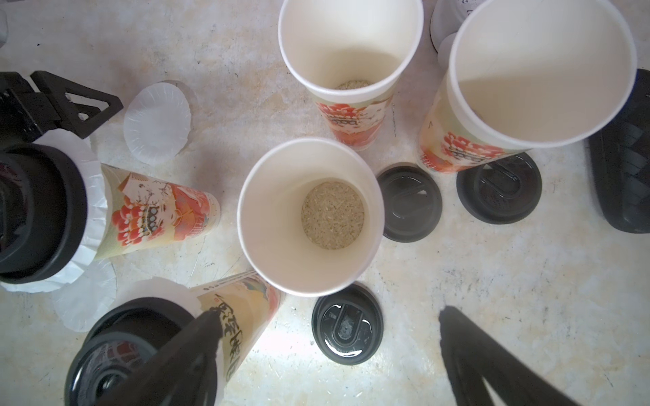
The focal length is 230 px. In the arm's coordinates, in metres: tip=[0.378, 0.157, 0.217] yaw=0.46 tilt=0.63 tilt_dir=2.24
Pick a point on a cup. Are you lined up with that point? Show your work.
Cup: pixel (533, 41)
Spot straight below the gripper: (351, 267)
Offset right in the image ~ 0.117 m
Offset up in the image ~ 0.144 m
Image right, in the arm's axes = (cos(yaw), sin(yaw)) = (cos(0.46), sin(0.46)) = (0.896, 0.444)
Image up, in the arm's axes = (-sin(yaw), cos(yaw)) = (-0.444, 0.896)
Move = offset right * image right + offset up * image up = 0.117 * (0.896, 0.444) + 0.144 * (-0.444, 0.896) = (0.041, 0.181) m
New position = tip + move = (0.378, 0.157) + (0.041, 0.181) = (0.419, 0.338) m
Distance to move = sqrt(0.041**2 + 0.181**2) = 0.186 m
Lined up (within 0.02 m)? 0.186 >= 0.02, so no
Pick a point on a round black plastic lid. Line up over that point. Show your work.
Round black plastic lid: pixel (411, 196)
Spot straight below the gripper: (351, 267)
Offset right in the image ~ 0.073 m
Offset up in the image ~ 0.081 m
Image right, in the arm's axes = (cos(yaw), sin(yaw)) = (cos(0.46), sin(0.46)) = (0.896, 0.444)
Image up, in the arm's axes = (-sin(yaw), cos(yaw)) = (-0.444, 0.896)
Move = offset right * image right + offset up * image up = 0.073 * (0.896, 0.444) + 0.081 * (-0.444, 0.896) = (0.029, 0.105) m
New position = tip + move = (0.378, 0.157) + (0.029, 0.105) = (0.407, 0.262) m
Distance to move = sqrt(0.029**2 + 0.105**2) = 0.109 m
Lined up before the move (within 0.02 m)? 0.109 >= 0.02, so no
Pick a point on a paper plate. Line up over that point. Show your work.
Paper plate: pixel (156, 119)
Spot straight below the gripper: (351, 267)
Offset right in the image ~ -0.297 m
Offset up in the image ~ 0.202 m
Image right, in the arm's axes = (cos(yaw), sin(yaw)) = (cos(0.46), sin(0.46)) = (0.896, 0.444)
Image up, in the arm's axes = (-sin(yaw), cos(yaw)) = (-0.444, 0.896)
Move = offset right * image right + offset up * image up = -0.297 * (0.896, 0.444) + 0.202 * (-0.444, 0.896) = (-0.356, 0.049) m
New position = tip + move = (0.378, 0.157) + (-0.356, 0.049) = (0.022, 0.206) m
Distance to move = sqrt((-0.356)**2 + 0.049**2) = 0.359 m
Lined up before the move (within 0.02 m)? 0.359 >= 0.02, so no
